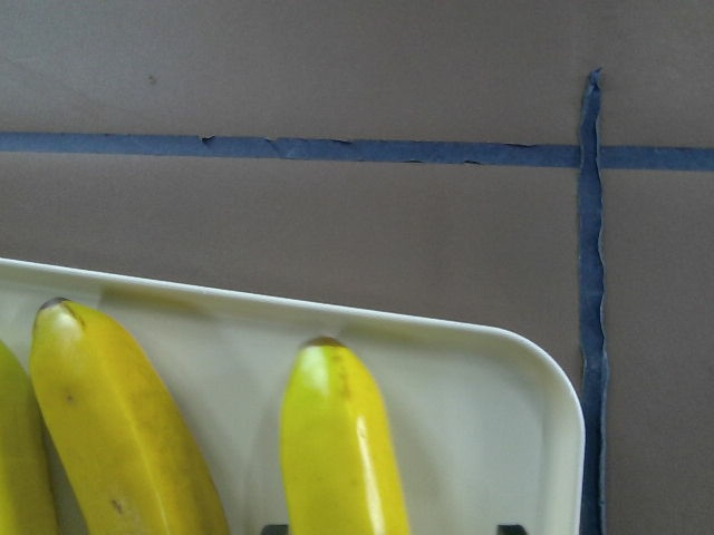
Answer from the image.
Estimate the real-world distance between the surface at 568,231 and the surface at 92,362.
about 0.184 metres

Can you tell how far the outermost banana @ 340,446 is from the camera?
about 0.159 metres

